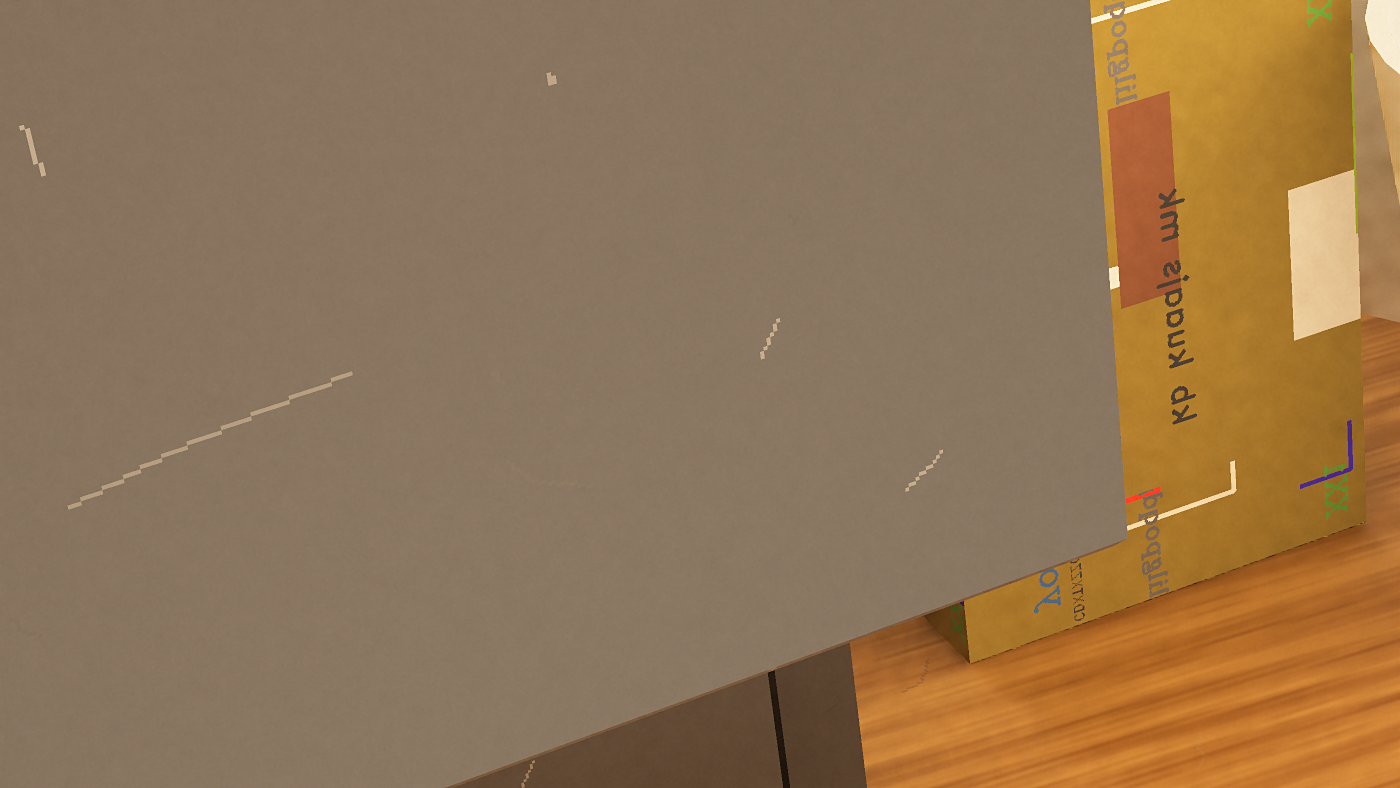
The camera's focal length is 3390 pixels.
Q: Which is at less depth: the surface at (x=1032, y=510) or the surface at (x=776, y=679)?
A: surface at (x=1032, y=510)
Q: Which is at less depth: the surface at (x=397, y=460) or the surface at (x=1366, y=603)?
A: surface at (x=397, y=460)
Q: What is the distance between the camera and the surface at (x=570, y=499) (m)? A rough figure will do.
A: 0.29
Q: How far is the surface at (x=1032, y=510) away from the surface at (x=263, y=439) (m)? A rough figure will do.
A: 0.08
